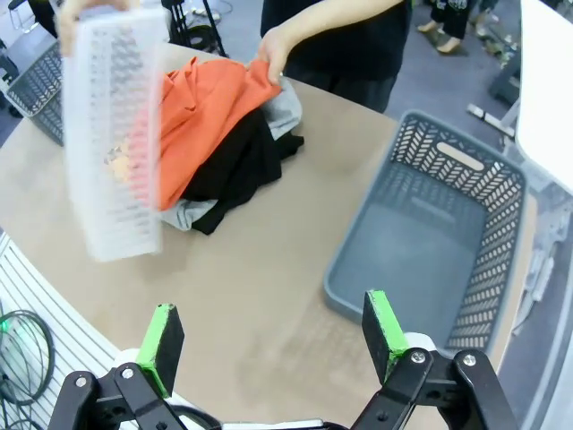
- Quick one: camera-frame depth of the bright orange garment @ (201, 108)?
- 42 cm
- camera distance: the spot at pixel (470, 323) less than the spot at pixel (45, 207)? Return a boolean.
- True
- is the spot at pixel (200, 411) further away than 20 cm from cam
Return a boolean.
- True
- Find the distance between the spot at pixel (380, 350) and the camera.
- 11 cm
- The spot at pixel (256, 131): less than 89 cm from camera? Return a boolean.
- True
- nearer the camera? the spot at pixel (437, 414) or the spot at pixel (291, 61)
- The spot at pixel (437, 414)
